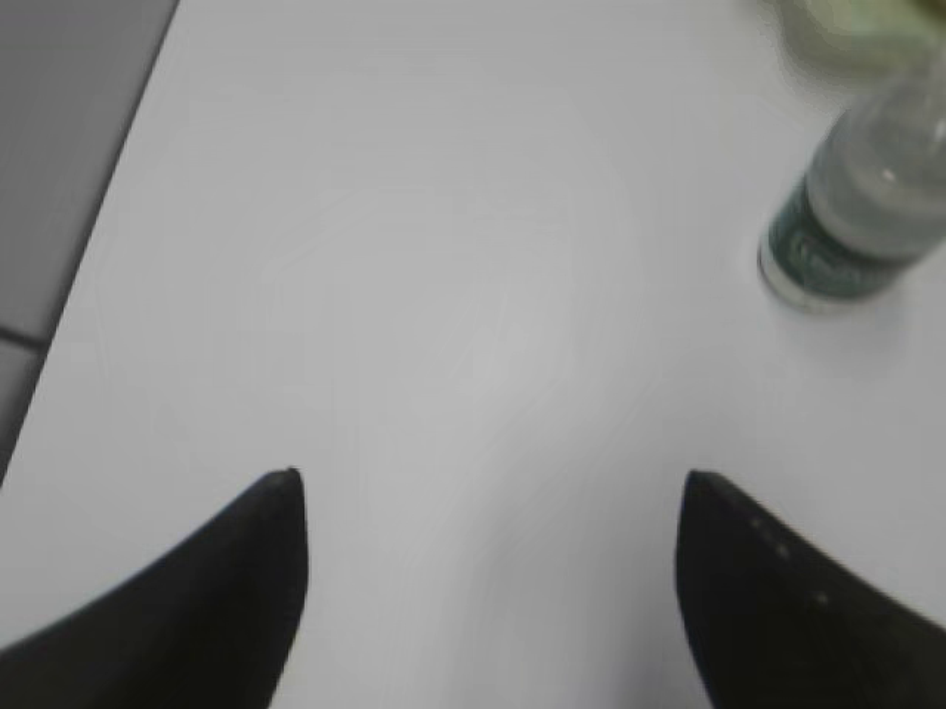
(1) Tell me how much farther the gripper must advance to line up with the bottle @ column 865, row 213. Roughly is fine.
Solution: Projected onto the approach axis, the distance from the fingertips to the bottle @ column 865, row 213 comes to 16 centimetres.
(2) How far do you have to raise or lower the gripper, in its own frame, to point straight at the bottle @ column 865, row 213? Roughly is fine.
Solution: In the gripper's own frame, the vertical correction needed to align with the bottle @ column 865, row 213 is 2 centimetres up.
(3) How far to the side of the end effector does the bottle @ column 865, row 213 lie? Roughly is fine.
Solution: Taken left-right from the claw, the bottle @ column 865, row 213 is located 13 centimetres to the right.
